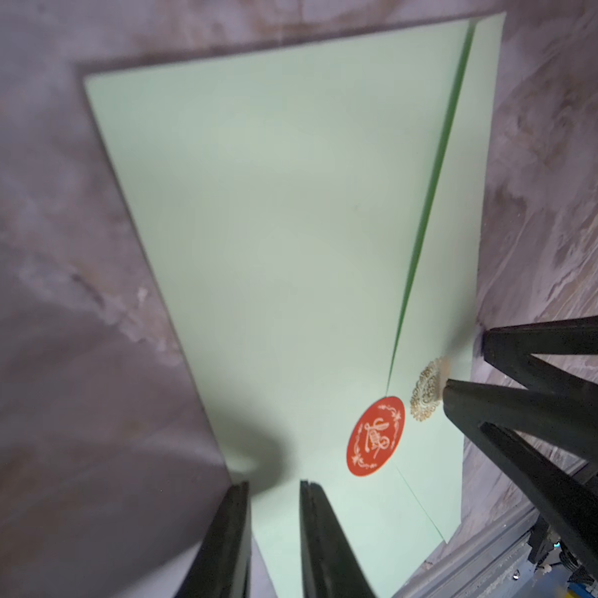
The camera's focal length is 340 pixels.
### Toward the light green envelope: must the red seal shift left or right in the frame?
left

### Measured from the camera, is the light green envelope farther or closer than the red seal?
closer

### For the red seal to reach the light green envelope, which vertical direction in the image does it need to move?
up

